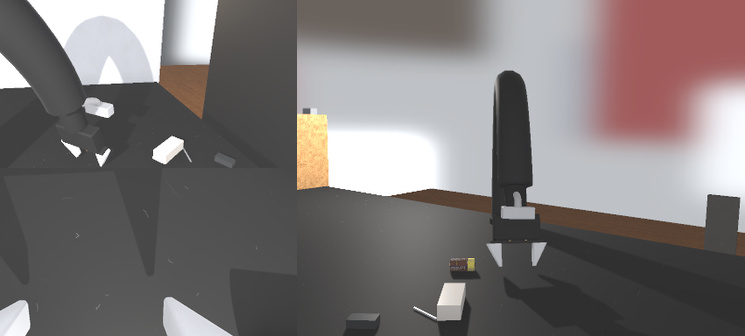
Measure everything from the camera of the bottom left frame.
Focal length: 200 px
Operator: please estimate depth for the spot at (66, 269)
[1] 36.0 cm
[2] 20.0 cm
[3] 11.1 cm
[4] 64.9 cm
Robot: 3
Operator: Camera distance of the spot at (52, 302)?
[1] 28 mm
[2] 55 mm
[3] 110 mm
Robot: 3
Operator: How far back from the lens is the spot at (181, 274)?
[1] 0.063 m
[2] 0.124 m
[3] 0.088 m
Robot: 2
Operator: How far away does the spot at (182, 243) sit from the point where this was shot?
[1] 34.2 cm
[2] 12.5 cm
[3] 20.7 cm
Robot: 2
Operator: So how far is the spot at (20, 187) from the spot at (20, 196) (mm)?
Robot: 6 mm
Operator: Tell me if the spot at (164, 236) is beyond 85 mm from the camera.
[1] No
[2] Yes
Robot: 2
